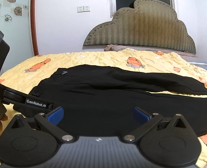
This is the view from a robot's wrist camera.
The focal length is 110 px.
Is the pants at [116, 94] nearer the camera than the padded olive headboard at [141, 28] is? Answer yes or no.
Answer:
Yes.
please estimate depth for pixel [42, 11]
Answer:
103.5 centimeters.
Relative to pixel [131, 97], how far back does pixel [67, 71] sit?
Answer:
15.0 centimeters.
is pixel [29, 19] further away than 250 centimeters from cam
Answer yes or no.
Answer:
No.
